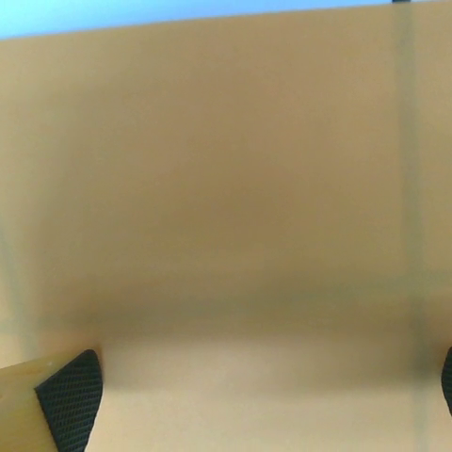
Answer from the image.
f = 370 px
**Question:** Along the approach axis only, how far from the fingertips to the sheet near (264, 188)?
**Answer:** 0.6 inches

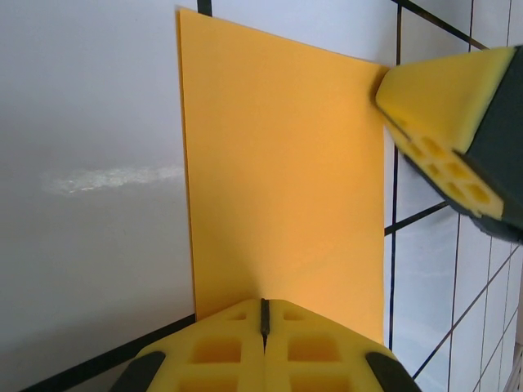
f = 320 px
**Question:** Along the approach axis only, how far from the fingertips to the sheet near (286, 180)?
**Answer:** 0.9 inches

